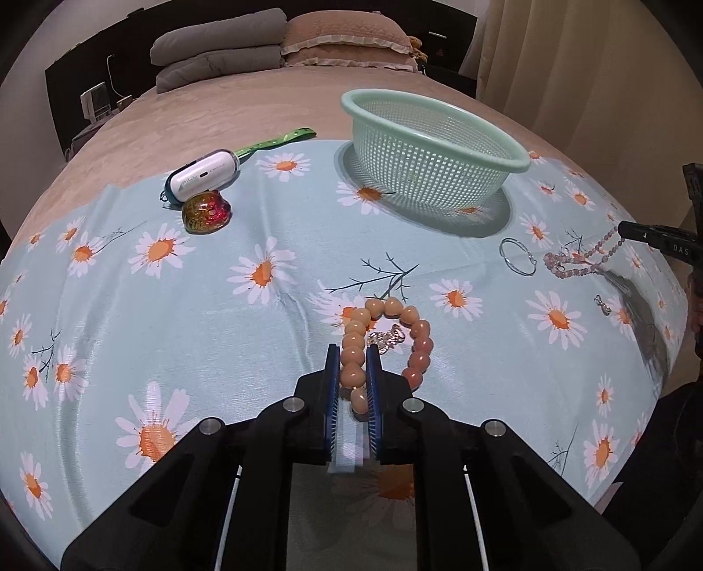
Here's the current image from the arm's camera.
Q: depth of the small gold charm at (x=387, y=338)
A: Close to 16.0 centimetres.
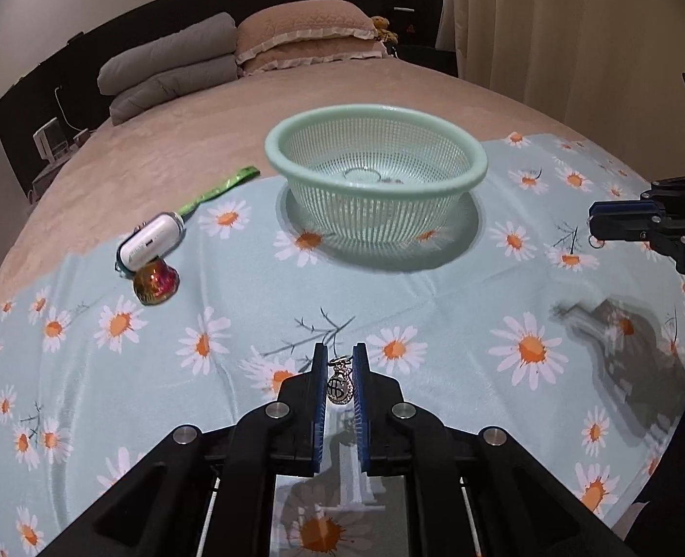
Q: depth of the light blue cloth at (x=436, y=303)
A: Close to 22.5 centimetres.
